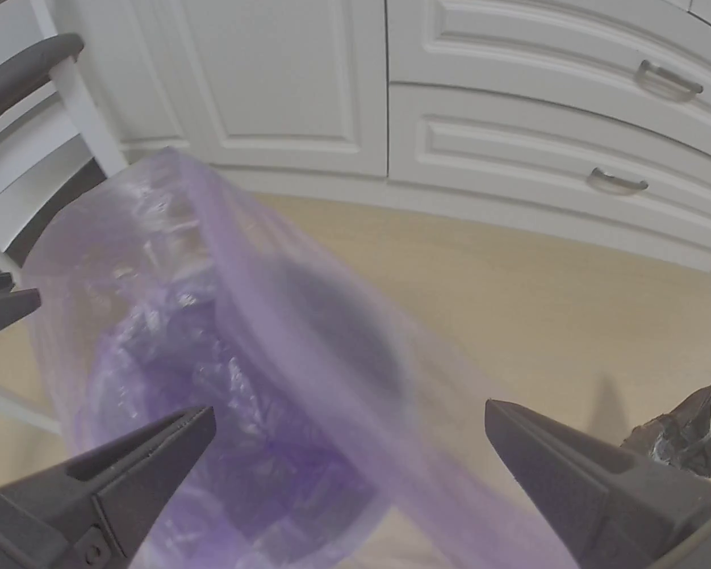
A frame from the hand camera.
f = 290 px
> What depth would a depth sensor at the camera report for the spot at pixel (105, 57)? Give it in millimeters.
393 millimetres
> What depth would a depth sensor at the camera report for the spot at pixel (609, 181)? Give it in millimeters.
381 millimetres
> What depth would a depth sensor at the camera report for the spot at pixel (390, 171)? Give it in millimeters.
509 millimetres
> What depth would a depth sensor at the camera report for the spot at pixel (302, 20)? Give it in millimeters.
316 millimetres
